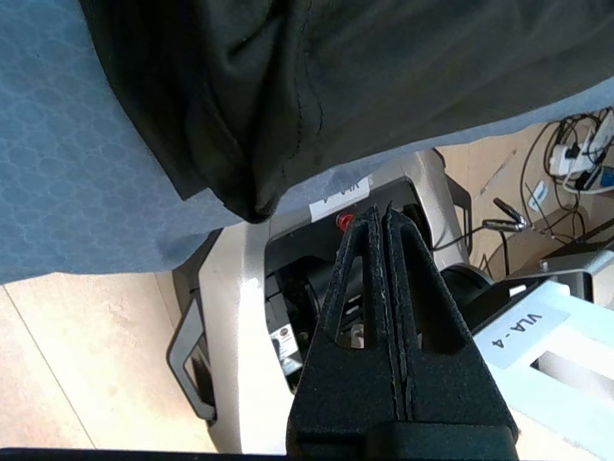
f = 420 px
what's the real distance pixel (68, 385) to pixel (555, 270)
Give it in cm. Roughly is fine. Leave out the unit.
79

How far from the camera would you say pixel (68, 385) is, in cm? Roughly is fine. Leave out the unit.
75

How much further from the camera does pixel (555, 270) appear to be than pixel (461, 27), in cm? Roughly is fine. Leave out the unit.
31

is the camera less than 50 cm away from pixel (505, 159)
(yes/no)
No.

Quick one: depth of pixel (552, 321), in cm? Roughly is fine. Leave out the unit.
37

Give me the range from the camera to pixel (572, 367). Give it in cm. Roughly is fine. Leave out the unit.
37

